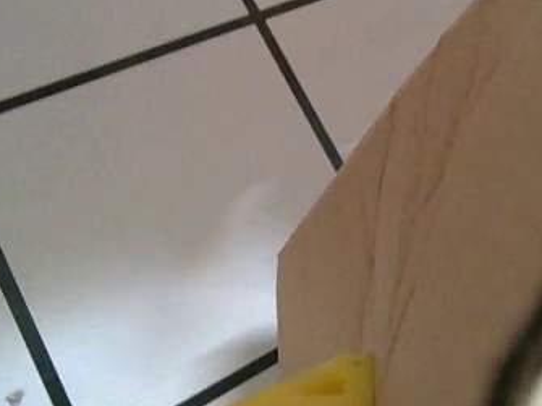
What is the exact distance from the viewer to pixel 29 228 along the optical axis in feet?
0.615

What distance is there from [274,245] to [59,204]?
62 mm

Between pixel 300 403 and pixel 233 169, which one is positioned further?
pixel 233 169

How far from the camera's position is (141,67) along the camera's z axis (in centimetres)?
20.4

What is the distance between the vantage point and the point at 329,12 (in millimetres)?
220

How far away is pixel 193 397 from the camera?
7.21 inches

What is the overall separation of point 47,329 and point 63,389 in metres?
0.016

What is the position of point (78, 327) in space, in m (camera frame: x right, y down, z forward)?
(-0.051, 0.033, 0.183)

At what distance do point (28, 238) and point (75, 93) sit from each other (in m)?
0.045

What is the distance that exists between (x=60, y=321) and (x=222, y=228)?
5.0 cm

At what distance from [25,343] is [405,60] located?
0.147 meters

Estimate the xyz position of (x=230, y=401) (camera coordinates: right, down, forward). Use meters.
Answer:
(-0.010, 0.055, 0.184)

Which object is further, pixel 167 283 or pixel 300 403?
pixel 167 283

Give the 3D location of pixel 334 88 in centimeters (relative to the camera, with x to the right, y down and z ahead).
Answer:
(2.1, -3.9, 21.3)

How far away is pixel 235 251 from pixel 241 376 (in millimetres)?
35

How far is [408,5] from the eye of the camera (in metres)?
0.226

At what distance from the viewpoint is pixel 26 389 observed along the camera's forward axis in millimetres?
178

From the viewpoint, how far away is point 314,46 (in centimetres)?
21.6

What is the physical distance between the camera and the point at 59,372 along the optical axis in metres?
0.180

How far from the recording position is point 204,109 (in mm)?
204
